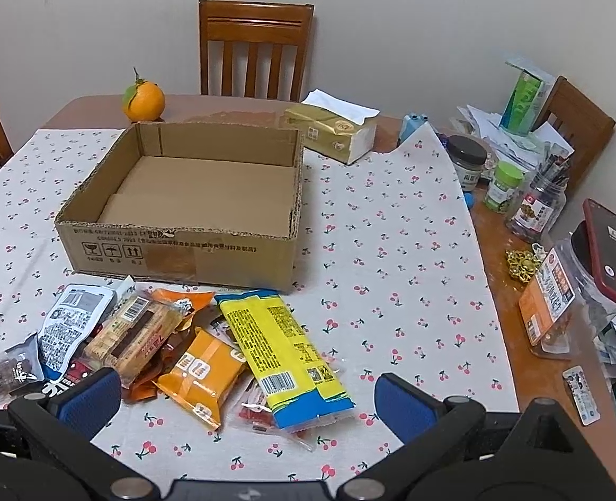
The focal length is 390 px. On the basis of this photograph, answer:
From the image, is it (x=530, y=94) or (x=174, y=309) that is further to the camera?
(x=530, y=94)

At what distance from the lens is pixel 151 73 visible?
4.372ft

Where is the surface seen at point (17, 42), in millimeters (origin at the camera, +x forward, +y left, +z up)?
(1150, 1163, 924)

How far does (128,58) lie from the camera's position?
127.9cm

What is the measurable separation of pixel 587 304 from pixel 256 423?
1.181ft

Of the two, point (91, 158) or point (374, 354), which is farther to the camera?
point (91, 158)

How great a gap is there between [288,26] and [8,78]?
1.25m

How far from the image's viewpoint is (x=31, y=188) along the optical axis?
497 mm

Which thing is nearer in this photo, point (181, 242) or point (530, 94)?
point (181, 242)

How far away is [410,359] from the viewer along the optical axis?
384 millimetres

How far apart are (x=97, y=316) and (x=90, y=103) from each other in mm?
616

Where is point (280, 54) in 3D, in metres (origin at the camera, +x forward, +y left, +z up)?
(1.257, 0.073, 0.684)

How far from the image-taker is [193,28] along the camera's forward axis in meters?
1.22

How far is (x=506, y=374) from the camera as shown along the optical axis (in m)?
0.39

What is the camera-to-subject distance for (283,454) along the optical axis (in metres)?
0.30

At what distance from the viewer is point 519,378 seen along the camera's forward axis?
0.38m

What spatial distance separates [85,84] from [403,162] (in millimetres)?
1372

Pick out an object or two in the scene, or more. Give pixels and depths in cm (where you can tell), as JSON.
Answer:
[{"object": "long yellow packet", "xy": [283, 346], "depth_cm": 33.1}, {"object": "red phone", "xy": [615, 257]}, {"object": "gold tissue box", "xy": [330, 132], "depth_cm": 60.7}, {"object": "orange packet", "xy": [205, 369], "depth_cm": 31.3}]
